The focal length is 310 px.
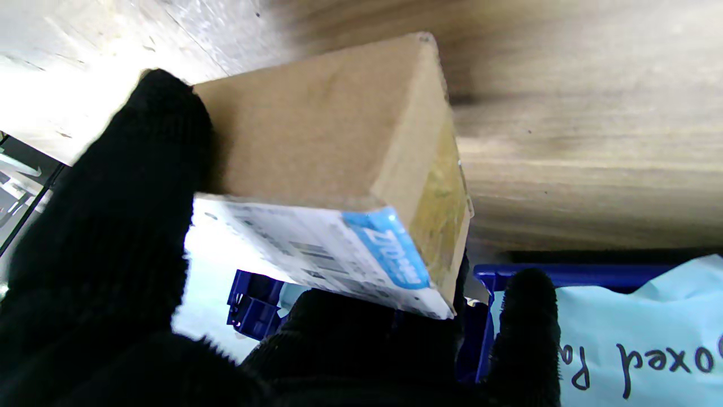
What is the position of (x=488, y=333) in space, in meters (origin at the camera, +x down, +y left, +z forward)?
(0.097, -0.111, 0.240)

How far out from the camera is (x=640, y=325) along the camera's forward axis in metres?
0.17

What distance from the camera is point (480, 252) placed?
10.88 inches

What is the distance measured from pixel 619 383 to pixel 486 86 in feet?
0.61

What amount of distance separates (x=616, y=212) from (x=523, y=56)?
11.1 centimetres

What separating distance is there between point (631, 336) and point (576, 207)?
8.6cm

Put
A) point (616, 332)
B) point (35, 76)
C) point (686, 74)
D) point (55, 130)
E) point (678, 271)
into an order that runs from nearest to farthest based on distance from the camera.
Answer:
point (686, 74) < point (678, 271) < point (616, 332) < point (35, 76) < point (55, 130)

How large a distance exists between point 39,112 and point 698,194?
1.945 ft

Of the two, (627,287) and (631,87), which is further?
(627,287)

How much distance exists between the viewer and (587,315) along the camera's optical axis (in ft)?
0.65

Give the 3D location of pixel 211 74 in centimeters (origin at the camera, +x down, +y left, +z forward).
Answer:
(-7.6, 7.6, 17.4)

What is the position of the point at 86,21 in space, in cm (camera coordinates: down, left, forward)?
(-10.4, 14.5, 16.9)

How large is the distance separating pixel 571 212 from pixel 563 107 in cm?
8.3

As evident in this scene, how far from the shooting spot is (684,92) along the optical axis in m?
0.09

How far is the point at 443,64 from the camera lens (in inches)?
4.56

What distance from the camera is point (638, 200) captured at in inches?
5.68

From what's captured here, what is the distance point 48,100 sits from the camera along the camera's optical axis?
12.43 inches

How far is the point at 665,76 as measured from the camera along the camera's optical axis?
91mm

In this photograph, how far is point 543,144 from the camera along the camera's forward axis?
0.14 metres

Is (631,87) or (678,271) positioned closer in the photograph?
(631,87)

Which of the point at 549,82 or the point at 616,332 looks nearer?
the point at 549,82

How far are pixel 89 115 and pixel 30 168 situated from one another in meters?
1.44

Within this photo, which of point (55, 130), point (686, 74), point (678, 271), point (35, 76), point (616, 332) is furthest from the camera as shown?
point (55, 130)
